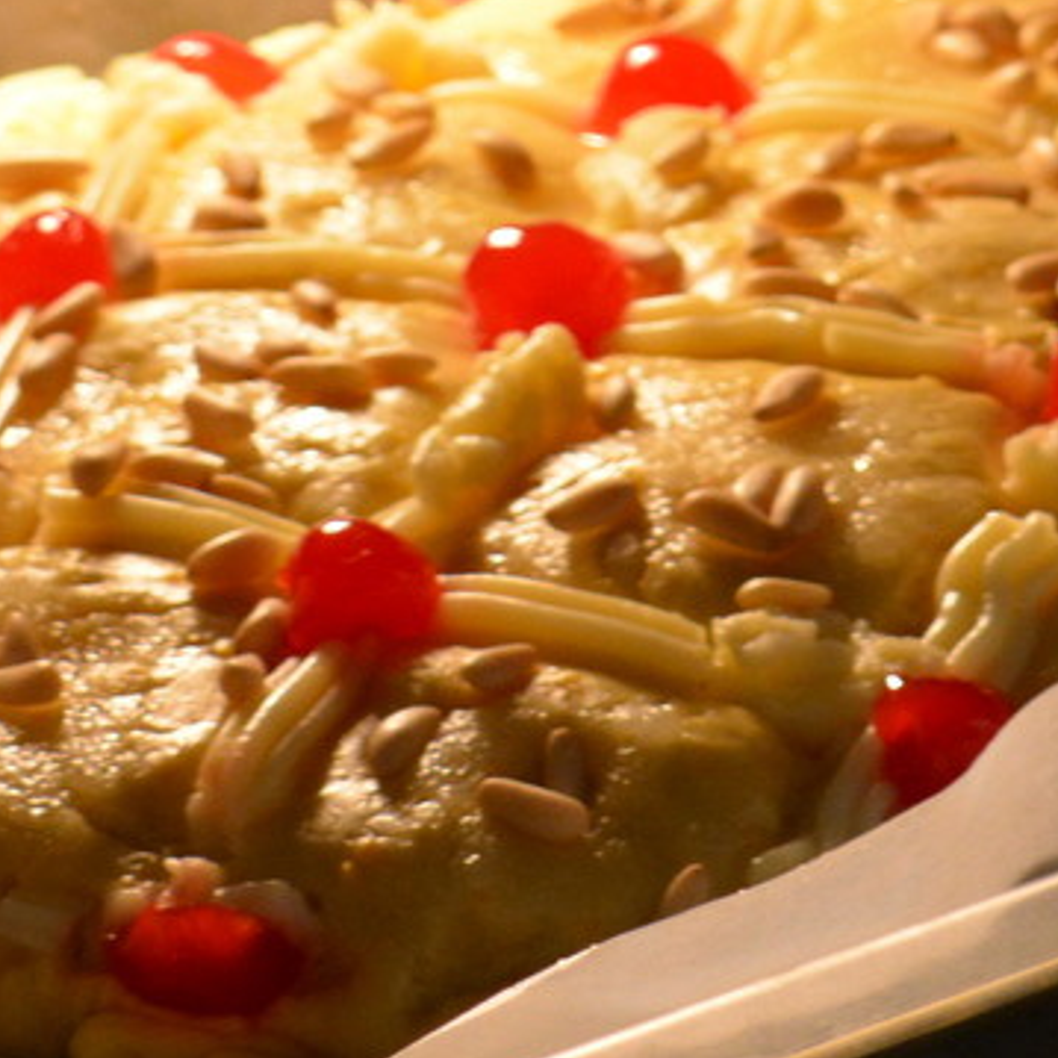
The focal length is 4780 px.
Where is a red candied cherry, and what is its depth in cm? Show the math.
Position in the image: (204, 959)
Opposite edges: (104, 947), (302, 968)
Apparent size = √((302 − 104)² + (968 − 947)²) = 199 px
Physical size ≈ 2.3 cm
Distance = focal length × physical size / apparent size = 4780 × 2.3 / 199 = 55.2 cm
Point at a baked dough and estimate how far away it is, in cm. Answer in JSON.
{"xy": [797, 393], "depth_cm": 62.3}
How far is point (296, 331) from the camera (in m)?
0.63
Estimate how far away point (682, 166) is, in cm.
67.2
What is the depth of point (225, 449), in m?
0.61
